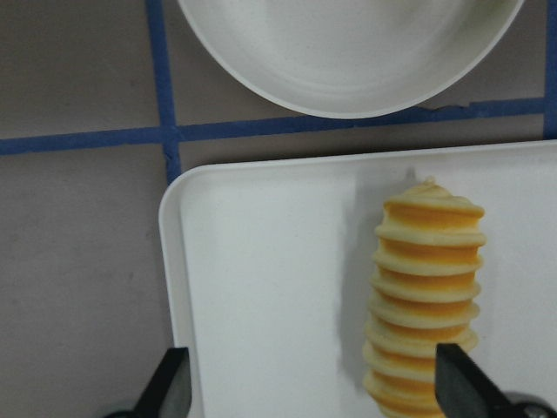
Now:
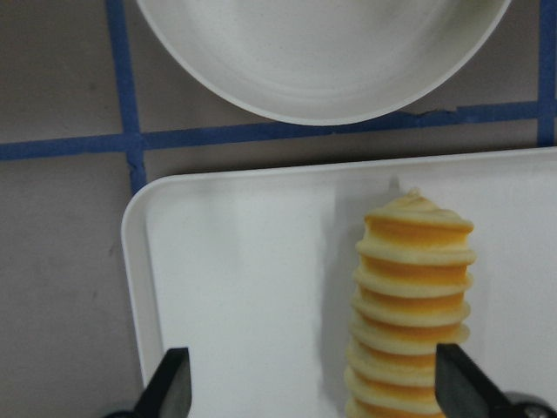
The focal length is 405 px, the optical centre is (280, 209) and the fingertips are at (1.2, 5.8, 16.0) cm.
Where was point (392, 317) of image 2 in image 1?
[409, 293]
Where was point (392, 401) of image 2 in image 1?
[408, 372]
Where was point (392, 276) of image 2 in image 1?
[409, 256]
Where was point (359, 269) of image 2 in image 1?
[379, 251]
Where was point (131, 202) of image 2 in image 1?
[168, 190]
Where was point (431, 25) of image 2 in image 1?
[447, 27]
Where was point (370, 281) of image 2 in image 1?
[388, 261]
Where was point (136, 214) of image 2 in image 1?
[171, 201]
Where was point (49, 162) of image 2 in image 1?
[90, 153]
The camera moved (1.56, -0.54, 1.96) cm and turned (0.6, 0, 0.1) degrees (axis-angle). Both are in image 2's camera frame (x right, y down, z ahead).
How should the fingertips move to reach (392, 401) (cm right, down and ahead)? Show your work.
Same point in image 1: (408, 372)
Lens distortion: small
With the camera's turn undone = (408, 372) rotated by (-0.6, 0, -0.1) degrees = (409, 377)
Disparity in y = 377 - 401 = -24 px
Pixels from centre = 377 - 209 = 168 px
Depth = (focal length × move down - pixels from centre × move ahead) / disparity = (405 × (-0.54) - 168 × 1.96) / (-24) = (-218.7 - 329.28) / (-24) = -547.98 / (-24) = 22.8 cm
Right of the camera = (x - centre x) × depth / focal length = (392 - 280) × 22.8 / 405 = 6.3 cm
Down from the camera = (y - centre y) × depth / focal length = (401 - 209) × 22.8 / 405 = 10.8 cm
Offset = (right, down, depth) - fingertips = (6.3, 10.8, 22.8) - (1.2, 5.8, 16.0) = (5.1, 5.0, 6.8) cm
Between the fingers? no
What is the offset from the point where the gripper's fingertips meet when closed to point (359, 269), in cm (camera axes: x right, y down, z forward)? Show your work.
Same point in image 1: (379, 251)
Lens distortion: small
With the camera's turn undone = (379, 251) rotated by (-0.6, 0, -0.1) degrees = (379, 255)
Disparity in x = 379 - 359 = 20 px
Pixels from centre = 379 - 280 = 99 px
Depth = (focal length × move right - pixels from centre × move ahead) / disparity = (405 × 1.56 - 99 × 1.96) / 20 = (631.8 - 194.04) / 20 = 437.76 / 20 = 21.9 cm
Right of the camera = (x - centre x) × depth / focal length = (359 - 280) × 21.9 / 405 = 4.3 cm
Down from the camera = (y - centre y) × depth / focal length = (269 - 209) × 21.9 / 405 = 3.2 cm
Offset = (right, down, depth) - fingertips = (4.3, 3.2, 21.9) - (1.2, 5.8, 16.0) = (3.1, -2.6, 5.9) cm
Between the fingers? no
